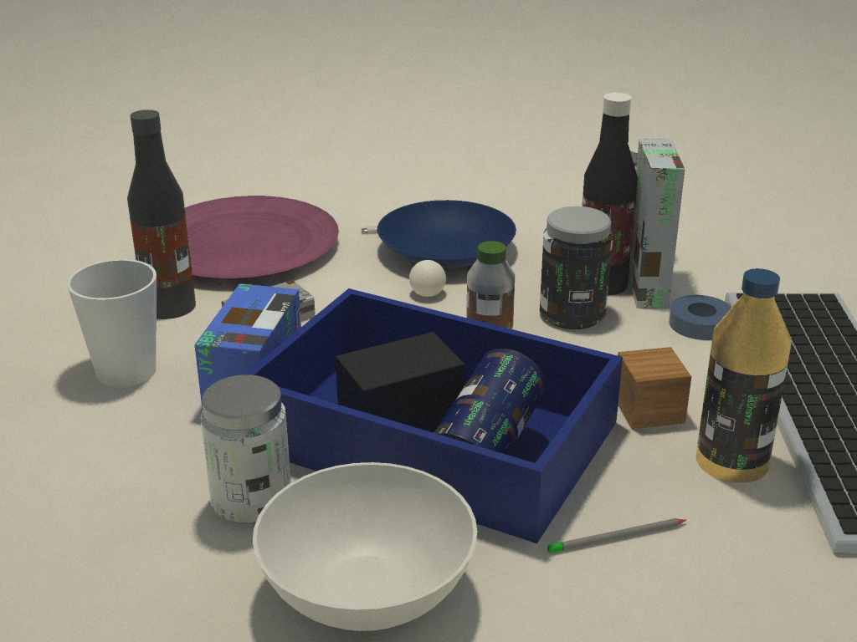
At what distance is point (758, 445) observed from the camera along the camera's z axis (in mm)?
1023

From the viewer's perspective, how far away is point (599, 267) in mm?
1243

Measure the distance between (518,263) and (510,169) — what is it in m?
0.304

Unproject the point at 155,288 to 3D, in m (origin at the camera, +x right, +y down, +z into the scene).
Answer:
(-0.274, -0.032, 1.157)

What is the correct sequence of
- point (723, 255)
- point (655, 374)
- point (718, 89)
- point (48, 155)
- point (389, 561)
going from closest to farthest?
point (389, 561), point (655, 374), point (723, 255), point (48, 155), point (718, 89)

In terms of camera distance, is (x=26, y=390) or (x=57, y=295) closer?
(x=26, y=390)

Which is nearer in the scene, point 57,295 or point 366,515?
point 366,515

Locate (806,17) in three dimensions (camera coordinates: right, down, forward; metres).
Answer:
(0.783, -0.629, 2.392)

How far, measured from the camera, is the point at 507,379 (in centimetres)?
103.8

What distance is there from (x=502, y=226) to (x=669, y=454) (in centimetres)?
47.1

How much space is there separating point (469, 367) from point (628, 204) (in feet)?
0.942

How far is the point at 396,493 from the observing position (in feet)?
3.173

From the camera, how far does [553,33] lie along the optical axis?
7.541ft

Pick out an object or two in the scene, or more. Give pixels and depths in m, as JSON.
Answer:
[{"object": "jar", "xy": [576, 267], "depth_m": 1.237}, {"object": "box", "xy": [655, 222], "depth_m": 1.269}]

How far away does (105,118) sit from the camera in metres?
1.874

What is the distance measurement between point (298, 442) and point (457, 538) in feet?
0.664

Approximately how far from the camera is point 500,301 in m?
1.222

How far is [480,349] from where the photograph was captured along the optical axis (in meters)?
1.151
